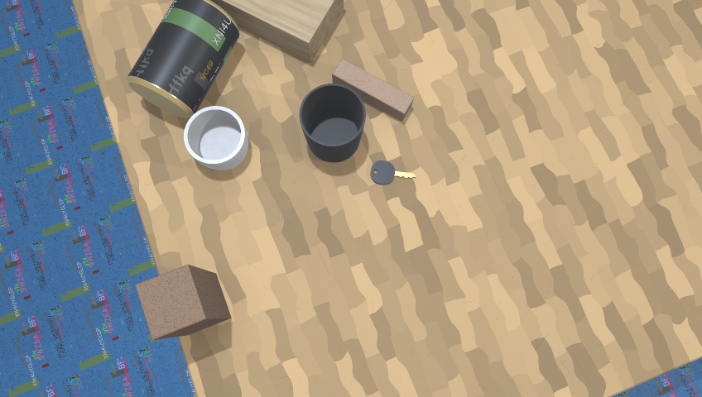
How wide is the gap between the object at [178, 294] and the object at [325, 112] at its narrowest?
approximately 6.2 in
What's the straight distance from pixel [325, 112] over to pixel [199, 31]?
approximately 6.0 in
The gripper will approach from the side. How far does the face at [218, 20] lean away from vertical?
approximately 48 degrees
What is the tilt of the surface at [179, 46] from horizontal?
approximately 12 degrees
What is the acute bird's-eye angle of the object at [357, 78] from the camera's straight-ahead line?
approximately 64 degrees
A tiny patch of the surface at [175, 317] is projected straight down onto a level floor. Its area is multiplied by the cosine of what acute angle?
approximately 0 degrees
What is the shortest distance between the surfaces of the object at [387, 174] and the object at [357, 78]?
approximately 1.9 in
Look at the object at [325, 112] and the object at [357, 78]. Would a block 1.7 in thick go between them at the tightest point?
no
